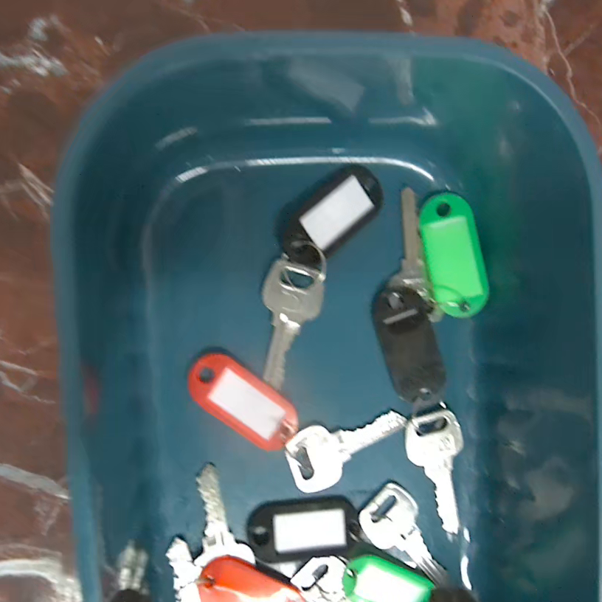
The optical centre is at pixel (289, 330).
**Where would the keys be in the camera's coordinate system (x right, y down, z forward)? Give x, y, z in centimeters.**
(0.6, 7.7, 20.8)

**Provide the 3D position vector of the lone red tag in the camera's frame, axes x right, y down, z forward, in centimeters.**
(-1.8, 2.8, 20.1)

